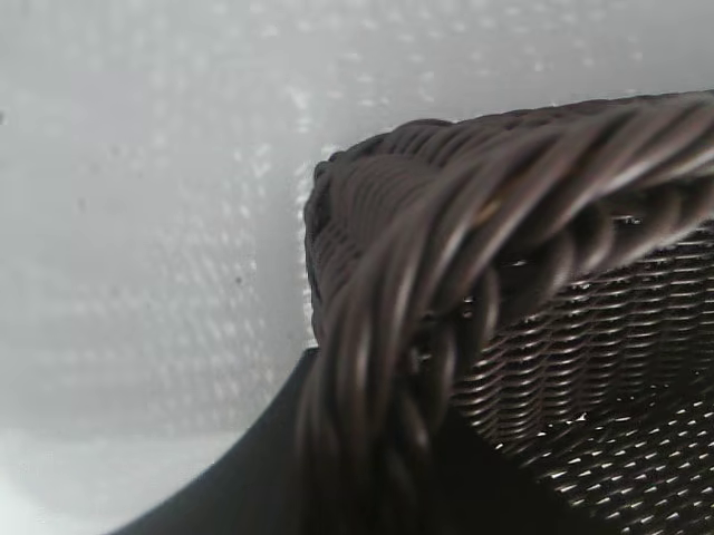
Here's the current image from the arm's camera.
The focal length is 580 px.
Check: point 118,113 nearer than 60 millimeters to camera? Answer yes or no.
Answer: No.
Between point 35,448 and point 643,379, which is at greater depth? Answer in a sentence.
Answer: Point 643,379 is more distant.
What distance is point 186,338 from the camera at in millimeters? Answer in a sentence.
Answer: The camera is 170 millimeters from point 186,338.
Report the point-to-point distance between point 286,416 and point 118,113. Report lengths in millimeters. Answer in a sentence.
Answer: My estimate is 92 millimeters.
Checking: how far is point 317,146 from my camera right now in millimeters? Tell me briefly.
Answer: 161 millimeters or so.
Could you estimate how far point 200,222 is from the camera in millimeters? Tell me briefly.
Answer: Depth: 158 millimeters.
